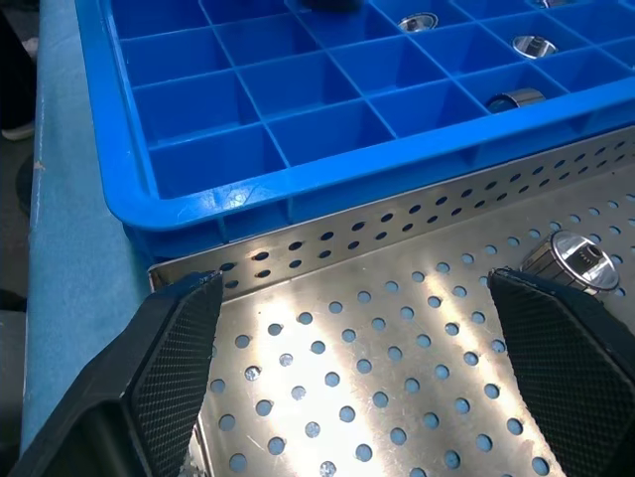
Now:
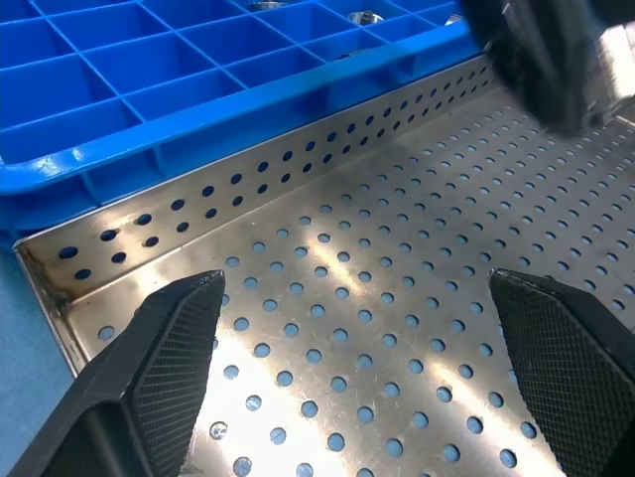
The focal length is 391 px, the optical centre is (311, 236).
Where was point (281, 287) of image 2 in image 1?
[378, 348]
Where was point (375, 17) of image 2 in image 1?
[547, 44]
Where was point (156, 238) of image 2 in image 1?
[268, 271]
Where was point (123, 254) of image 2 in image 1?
[236, 282]
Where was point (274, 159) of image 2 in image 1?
[400, 211]
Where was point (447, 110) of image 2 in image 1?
[611, 169]
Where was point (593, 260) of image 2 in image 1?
out of view
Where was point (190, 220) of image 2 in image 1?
[304, 258]
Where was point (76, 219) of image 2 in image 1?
[204, 252]
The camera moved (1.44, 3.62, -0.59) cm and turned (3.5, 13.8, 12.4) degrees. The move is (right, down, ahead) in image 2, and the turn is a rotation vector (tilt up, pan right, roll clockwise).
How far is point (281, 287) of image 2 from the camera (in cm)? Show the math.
In image 1: (378, 348)
Lens distortion: small
Without the rotation = (378, 348) rotated by (-3.5, -13.8, -12.4) degrees = (309, 365)
Disparity in y = 365 - 287 = 78 px
Pixels from centre = 365 - 236 = 129 px
Depth = (focal length * move down - pixels from centre * move ahead) / disparity = (391 * 3.62 - 129 * (-0.59)) / 78 = (1415.42 - (-76.11)) / 78 = 1491.53 / 78 = 19.1 cm
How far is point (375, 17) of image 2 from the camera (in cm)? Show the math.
In image 1: (547, 44)
Lens distortion: small
Without the rotation = (547, 44) rotated by (-3.5, -13.8, -12.4) degrees = (392, 58)
Disparity in y = 58 - 17 = 41 px
Pixels from centre = 58 - 236 = -178 px
Depth = (focal length * move down - pixels from centre * move ahead) / disparity = (391 * 3.62 - (-178) * (-0.59)) / 41 = (1415.42 - 105.02) / 41 = 1310.4 / 41 = 32.0 cm
